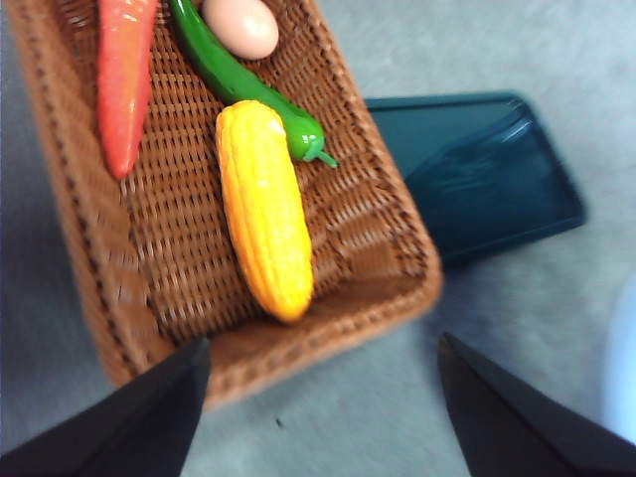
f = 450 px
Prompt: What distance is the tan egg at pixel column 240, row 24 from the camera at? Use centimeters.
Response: Around 32.6 cm.

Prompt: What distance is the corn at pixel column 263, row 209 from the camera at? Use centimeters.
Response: Around 26.0 cm.

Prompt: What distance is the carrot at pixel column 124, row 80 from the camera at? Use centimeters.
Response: Around 27.2 cm.

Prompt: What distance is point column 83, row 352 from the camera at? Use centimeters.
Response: Around 24.8 cm.

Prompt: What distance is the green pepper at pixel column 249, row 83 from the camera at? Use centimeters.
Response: Around 31.8 cm.

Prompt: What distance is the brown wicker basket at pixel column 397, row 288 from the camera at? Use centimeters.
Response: Around 28.0 cm.

